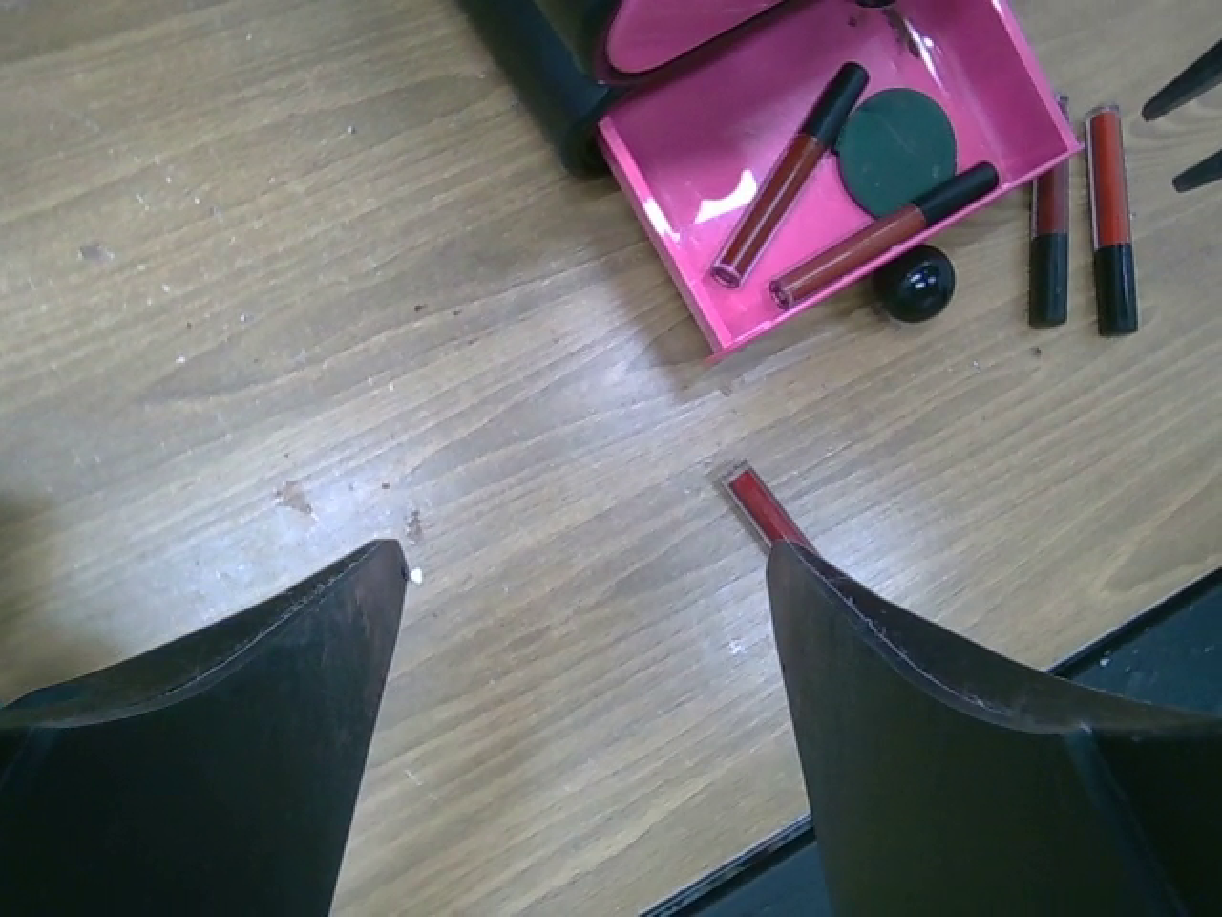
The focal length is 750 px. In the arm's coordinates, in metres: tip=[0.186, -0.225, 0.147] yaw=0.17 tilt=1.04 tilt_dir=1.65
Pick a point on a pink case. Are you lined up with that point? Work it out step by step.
Pink case: at (694, 142)
Where the gripper would land, going straight down: (542, 574)
Gap right in the picture ≈ 0.056 m
Gap up in the picture ≈ 0.168 m
Picture right, in the arm's axes = (cos(yaw), sin(yaw)) = (cos(0.17), sin(0.17)) = (0.986, 0.169)
Picture up, in the arm's axes = (-sin(yaw), cos(yaw)) = (-0.169, 0.986)
Move = gap right * picture right + gap up * picture up = 0.056 * (0.986, 0.169) + 0.168 * (-0.169, 0.986) = (0.027, 0.175) m
Target = tip + move = (0.186, -0.225) + (0.027, 0.175) = (0.213, -0.050) m
Length of the move = sqrt(0.027^2 + 0.175^2) = 0.177 m
Lined up (within 0.02 m)? 0.177 >= 0.02, so no
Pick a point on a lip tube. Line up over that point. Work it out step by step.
Lip tube: at (812, 142)
Where the gripper would land, going straight down: (542, 574)
Gap right in the picture ≈ 0.100 m
Gap up in the picture ≈ 0.165 m
Picture right, in the arm's axes = (cos(yaw), sin(yaw)) = (cos(0.17), sin(0.17)) = (0.986, 0.169)
Picture up, in the arm's axes = (-sin(yaw), cos(yaw)) = (-0.169, 0.986)
Move = gap right * picture right + gap up * picture up = 0.100 * (0.986, 0.169) + 0.165 * (-0.169, 0.986) = (0.071, 0.180) m
Target = tip + move = (0.186, -0.225) + (0.071, 0.180) = (0.257, -0.045) m
Length of the move = sqrt(0.071^2 + 0.180^2) = 0.193 m
Lined up to begin with (within 0.02 m)? 0.193 >= 0.02, so no
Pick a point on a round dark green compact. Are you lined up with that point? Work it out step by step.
Round dark green compact: at (898, 148)
Where the gripper would land, going straight down: (542, 574)
Gap right in the picture ≈ 0.139 m
Gap up in the picture ≈ 0.170 m
Picture right, in the arm's axes = (cos(yaw), sin(yaw)) = (cos(0.17), sin(0.17)) = (0.986, 0.169)
Picture up, in the arm's axes = (-sin(yaw), cos(yaw)) = (-0.169, 0.986)
Move = gap right * picture right + gap up * picture up = 0.139 * (0.986, 0.169) + 0.170 * (-0.169, 0.986) = (0.108, 0.191) m
Target = tip + move = (0.186, -0.225) + (0.108, 0.191) = (0.294, -0.034) m
Length of the move = sqrt(0.108^2 + 0.191^2) = 0.219 m
Lined up (within 0.02 m)? 0.219 >= 0.02, so no
